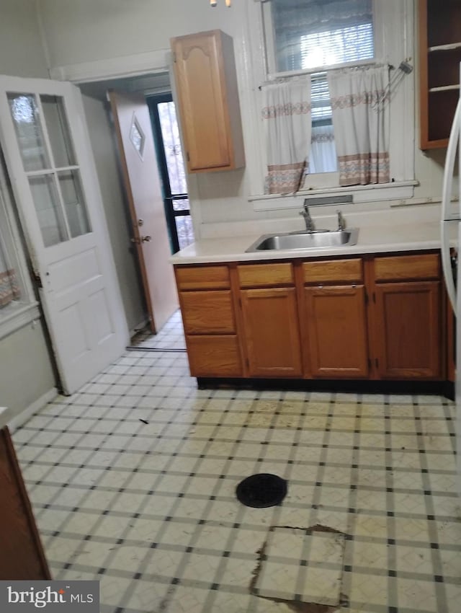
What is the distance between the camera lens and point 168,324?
14.7ft

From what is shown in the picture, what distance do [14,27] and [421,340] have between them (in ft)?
9.86

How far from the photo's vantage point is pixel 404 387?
112 inches

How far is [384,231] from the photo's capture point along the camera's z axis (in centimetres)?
293

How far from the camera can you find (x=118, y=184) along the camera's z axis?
419cm

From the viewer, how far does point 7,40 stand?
10.0ft

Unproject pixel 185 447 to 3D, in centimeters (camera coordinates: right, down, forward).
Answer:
(-23, 72, 261)

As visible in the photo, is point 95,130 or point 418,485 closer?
point 418,485

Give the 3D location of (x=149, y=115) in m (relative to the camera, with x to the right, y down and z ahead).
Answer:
(-0.72, -1.69, 4.53)

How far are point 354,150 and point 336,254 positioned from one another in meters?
0.83

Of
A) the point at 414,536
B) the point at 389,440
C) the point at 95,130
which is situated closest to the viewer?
the point at 414,536

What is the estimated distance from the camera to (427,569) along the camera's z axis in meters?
1.73

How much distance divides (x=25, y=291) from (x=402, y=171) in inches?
94.7

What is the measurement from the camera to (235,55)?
3.14 metres

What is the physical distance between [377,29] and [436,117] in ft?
1.96

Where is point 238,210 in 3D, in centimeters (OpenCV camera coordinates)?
(5, -64, 343)

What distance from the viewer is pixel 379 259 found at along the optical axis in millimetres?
2600

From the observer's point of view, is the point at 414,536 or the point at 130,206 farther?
the point at 130,206

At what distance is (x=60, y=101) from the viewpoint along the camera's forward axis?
3363mm

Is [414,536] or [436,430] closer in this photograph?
[414,536]

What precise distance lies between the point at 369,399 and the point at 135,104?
2901 mm

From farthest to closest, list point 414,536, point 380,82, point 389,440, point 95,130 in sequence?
point 95,130 > point 380,82 > point 389,440 > point 414,536

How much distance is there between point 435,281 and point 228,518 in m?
1.50
